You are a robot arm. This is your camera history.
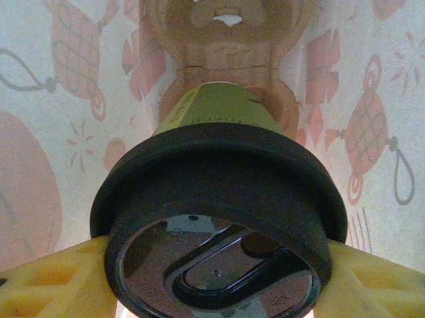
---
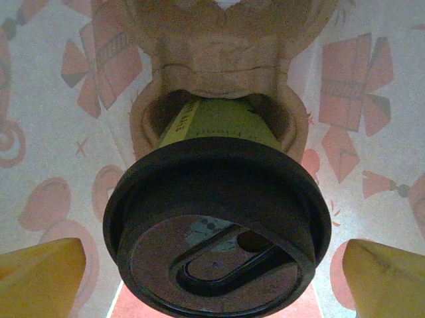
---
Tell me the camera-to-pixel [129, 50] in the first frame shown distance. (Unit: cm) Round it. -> 16
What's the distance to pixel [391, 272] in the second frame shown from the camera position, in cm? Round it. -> 7
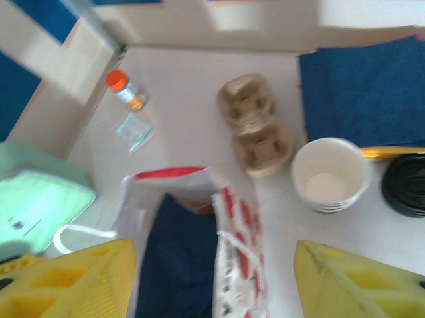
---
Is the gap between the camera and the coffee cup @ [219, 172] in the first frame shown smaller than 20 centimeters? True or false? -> true
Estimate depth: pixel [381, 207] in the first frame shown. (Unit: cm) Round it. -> 10
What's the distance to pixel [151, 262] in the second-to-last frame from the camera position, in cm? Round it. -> 9
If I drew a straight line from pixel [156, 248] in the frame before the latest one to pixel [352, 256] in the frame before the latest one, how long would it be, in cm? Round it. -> 7
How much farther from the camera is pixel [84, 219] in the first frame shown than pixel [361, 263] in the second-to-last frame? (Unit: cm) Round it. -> 3
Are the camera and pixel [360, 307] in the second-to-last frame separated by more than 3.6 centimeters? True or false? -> true
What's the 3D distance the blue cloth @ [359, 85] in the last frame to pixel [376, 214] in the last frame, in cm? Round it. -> 22
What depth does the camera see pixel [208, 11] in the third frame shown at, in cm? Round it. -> 60
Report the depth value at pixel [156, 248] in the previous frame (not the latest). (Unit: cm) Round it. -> 8
